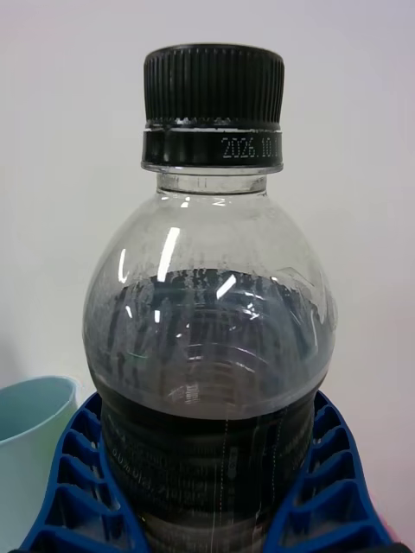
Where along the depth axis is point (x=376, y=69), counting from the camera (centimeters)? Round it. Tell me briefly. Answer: About 32 cm from the camera.
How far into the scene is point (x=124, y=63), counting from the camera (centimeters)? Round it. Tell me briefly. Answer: 43 cm or so.
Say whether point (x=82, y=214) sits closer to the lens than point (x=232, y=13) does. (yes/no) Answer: No.
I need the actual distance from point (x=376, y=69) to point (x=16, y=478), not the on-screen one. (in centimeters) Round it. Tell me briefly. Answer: About 61 cm, straight-line.
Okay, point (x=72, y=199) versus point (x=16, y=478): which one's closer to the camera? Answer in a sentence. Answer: Point (x=16, y=478) is closest.
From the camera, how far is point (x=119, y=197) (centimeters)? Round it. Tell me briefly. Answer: About 50 cm from the camera.
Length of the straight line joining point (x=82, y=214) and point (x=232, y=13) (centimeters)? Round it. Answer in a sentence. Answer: It's about 35 cm.
